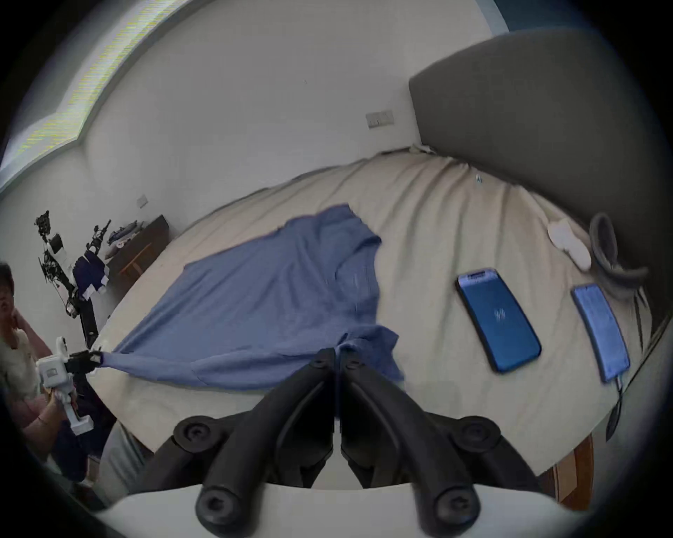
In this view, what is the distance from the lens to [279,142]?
1133 mm

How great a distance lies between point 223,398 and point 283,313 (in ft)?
0.540

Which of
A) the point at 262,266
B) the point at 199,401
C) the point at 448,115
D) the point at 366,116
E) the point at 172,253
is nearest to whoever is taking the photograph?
the point at 199,401

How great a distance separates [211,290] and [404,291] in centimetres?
44.7

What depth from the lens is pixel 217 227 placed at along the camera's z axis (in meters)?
0.908

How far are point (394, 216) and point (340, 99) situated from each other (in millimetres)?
1083

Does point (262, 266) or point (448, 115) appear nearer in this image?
point (262, 266)

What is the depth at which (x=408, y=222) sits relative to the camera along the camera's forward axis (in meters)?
0.412

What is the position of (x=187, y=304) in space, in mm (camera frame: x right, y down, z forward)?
(-392, 93, 426)

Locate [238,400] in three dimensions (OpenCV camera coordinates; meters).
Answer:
(-0.130, 0.175, 0.207)

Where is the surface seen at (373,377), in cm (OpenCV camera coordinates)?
(1.6, 4.6, 7.6)

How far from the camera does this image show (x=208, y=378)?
0.730 feet

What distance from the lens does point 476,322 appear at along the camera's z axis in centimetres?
19.7

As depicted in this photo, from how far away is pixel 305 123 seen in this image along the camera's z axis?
106.1 centimetres

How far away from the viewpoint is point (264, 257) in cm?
48.3

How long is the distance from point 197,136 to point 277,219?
119.6cm

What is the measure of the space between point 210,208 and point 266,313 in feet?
5.051

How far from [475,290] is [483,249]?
4.18 inches

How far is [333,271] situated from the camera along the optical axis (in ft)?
1.154

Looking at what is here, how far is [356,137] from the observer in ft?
3.700

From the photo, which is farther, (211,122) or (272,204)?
(211,122)

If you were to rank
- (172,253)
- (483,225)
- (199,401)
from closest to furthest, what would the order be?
(199,401) < (483,225) < (172,253)
